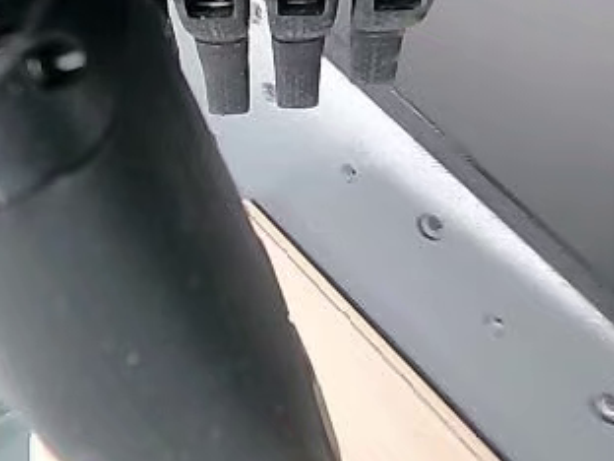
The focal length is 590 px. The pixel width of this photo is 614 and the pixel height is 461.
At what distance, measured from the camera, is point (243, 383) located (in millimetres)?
76

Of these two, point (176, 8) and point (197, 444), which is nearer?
point (197, 444)

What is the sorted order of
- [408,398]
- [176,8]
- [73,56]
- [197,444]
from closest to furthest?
[73,56] → [197,444] → [176,8] → [408,398]

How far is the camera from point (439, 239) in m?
0.276

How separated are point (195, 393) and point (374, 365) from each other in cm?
25.8

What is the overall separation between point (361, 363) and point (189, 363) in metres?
0.259

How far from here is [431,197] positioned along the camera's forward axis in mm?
277

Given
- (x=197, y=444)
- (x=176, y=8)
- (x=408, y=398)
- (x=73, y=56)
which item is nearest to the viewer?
(x=73, y=56)

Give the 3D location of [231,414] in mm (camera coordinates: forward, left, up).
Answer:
(76, 10, -23)

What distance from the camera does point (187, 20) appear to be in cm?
11.2

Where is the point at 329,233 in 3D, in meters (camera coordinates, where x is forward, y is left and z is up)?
(0.316, -0.011, -0.001)

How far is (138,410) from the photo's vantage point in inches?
2.74

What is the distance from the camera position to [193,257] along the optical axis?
0.214ft

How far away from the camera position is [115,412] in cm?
6.9

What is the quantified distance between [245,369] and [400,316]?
236 millimetres

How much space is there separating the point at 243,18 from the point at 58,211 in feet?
0.256

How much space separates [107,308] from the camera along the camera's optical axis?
6.0 cm

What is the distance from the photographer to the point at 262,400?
7.9cm

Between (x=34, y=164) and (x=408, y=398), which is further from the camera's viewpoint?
(x=408, y=398)

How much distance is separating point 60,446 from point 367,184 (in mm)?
230

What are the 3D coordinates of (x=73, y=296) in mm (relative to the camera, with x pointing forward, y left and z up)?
(58, 24, -7)

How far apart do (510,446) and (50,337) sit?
10.54 inches

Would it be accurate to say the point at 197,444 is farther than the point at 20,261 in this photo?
Yes
